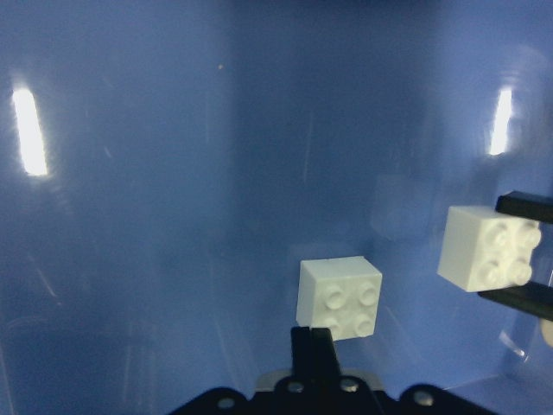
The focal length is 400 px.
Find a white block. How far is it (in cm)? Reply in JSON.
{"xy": [339, 294], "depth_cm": 17.2}
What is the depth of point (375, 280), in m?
0.177
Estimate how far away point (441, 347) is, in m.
0.232
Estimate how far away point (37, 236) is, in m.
0.149
